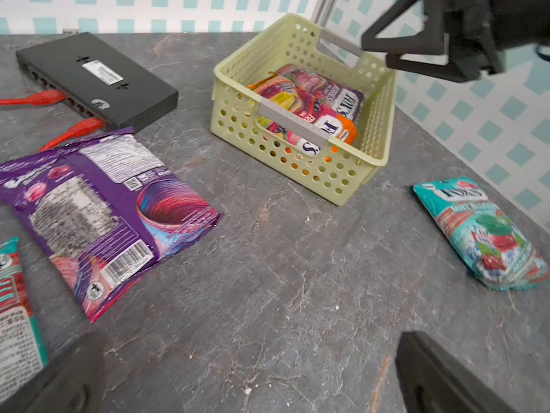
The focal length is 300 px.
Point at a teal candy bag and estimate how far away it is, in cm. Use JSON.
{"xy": [495, 249], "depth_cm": 36.8}
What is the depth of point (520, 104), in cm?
52.3
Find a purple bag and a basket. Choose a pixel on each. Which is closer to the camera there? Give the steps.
Purple bag: pixel (106, 209), depth ≈ 25.6 cm
Basket: pixel (344, 164), depth ≈ 33.3 cm
Comparison: 25.6 < 33.3
Closer to the camera: purple bag
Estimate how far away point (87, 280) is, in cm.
22.3
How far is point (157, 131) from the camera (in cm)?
37.2
